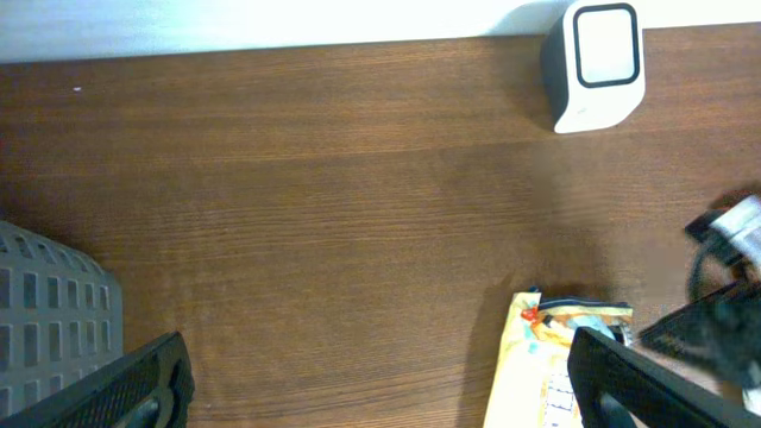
the grey slotted basket located at (60, 291) L/R of the gripper: left
the grey slotted basket located at (60, 291) axial distance ahead of gripper: 17 centimetres
